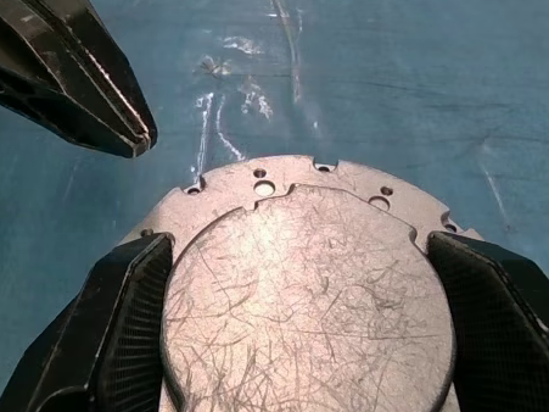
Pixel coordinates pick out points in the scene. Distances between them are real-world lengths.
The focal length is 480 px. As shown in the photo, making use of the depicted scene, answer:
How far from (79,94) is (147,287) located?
0.04 m

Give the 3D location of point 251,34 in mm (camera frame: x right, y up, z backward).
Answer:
(-11, 78, -219)

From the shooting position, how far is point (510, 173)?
0.18 meters

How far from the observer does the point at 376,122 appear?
189 mm

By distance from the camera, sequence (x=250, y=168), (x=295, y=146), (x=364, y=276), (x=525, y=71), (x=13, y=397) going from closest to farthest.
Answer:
1. (x=13, y=397)
2. (x=364, y=276)
3. (x=250, y=168)
4. (x=295, y=146)
5. (x=525, y=71)

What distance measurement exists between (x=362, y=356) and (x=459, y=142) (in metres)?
0.13

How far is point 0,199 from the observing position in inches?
6.07

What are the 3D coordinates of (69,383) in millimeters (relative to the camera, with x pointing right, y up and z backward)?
(-25, -22, -58)

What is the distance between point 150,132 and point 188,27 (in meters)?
0.14

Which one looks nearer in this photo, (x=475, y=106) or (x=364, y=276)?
(x=364, y=276)

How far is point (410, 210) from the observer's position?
10.8 centimetres

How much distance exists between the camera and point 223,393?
0.07 m

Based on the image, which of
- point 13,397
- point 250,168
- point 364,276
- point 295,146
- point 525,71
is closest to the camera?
point 13,397

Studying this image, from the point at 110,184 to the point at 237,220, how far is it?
82mm

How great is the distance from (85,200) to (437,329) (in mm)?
119

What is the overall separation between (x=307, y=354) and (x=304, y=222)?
0.03m

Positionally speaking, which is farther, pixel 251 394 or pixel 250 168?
pixel 250 168

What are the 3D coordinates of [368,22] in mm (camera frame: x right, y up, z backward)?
(45, 87, -230)

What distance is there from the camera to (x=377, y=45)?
219 millimetres

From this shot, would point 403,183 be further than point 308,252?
Yes

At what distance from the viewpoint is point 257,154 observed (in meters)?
0.17

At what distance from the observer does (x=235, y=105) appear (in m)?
0.19

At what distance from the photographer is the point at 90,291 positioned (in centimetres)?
7.3
